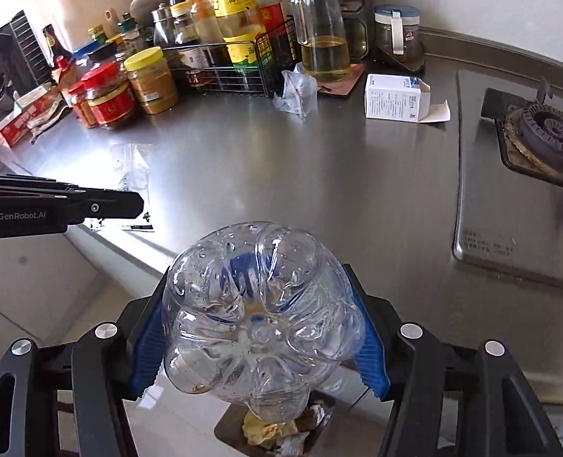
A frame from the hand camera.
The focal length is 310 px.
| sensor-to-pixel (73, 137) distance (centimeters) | 50 |
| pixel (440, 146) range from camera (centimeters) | 31 |
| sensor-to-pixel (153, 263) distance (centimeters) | 27 |
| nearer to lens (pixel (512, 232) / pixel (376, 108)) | pixel (512, 232) |
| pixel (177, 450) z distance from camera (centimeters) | 78 |
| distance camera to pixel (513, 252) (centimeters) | 20 |
